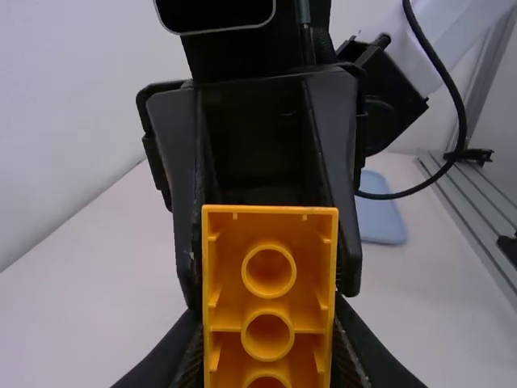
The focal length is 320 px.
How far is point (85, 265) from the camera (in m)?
0.432
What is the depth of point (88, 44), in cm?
54.9
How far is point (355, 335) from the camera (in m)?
0.067
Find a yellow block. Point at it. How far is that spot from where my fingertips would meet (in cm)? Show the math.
Where the fingertips would meet: pixel (267, 311), depth ≈ 9.5 cm
Yellow block: pixel (270, 255), depth ≈ 7.8 cm
Forward = object depth − fingertip depth = 7.8 − 9.5 = -1.7 cm
Right of the fingertips ≈ 0.1 cm
Down from the fingertips ≈ -2.0 cm
Distance = √(forward² + right² + down²) = √((-1.7)² + 0.1² + (-2.0)²) = 2.6 cm
